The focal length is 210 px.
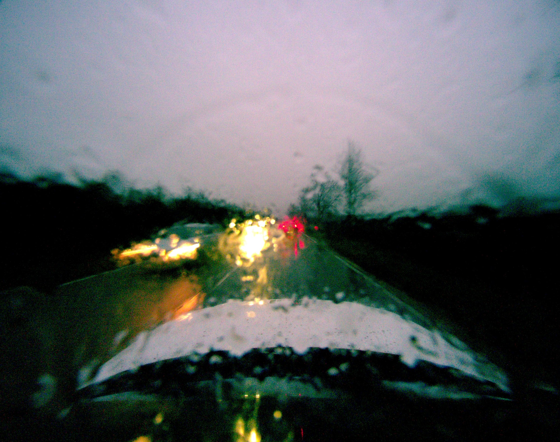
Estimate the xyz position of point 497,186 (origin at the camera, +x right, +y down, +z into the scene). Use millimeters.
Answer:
(6413, -988, 6286)

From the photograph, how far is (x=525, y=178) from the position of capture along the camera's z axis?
5.85 metres

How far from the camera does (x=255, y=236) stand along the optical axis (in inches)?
1090

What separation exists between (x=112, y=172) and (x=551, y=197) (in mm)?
19941

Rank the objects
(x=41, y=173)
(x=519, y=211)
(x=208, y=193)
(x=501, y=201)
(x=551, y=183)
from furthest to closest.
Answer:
(x=208, y=193), (x=41, y=173), (x=501, y=201), (x=519, y=211), (x=551, y=183)

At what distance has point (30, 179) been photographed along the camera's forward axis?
376 inches

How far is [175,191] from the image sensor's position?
21.2 m

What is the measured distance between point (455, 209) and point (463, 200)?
383mm

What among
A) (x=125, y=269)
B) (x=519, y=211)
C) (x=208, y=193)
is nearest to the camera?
(x=519, y=211)

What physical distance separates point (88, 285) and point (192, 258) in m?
2.81

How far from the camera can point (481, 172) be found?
263 inches

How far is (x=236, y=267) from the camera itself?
23.2 feet

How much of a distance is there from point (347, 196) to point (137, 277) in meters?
17.3

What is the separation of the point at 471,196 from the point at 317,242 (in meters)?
8.67

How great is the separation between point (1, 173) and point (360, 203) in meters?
22.0

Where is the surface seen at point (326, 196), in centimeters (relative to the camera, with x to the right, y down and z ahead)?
(686, -369, 3405)

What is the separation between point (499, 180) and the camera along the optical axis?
636cm

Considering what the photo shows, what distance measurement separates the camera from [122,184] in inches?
521

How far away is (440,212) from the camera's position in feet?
26.5

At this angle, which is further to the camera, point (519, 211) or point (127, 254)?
point (127, 254)

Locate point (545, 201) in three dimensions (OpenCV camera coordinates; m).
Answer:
(6.03, -0.43, 4.83)

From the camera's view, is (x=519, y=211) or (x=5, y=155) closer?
(x=519, y=211)

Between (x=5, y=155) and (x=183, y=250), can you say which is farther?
(x=5, y=155)
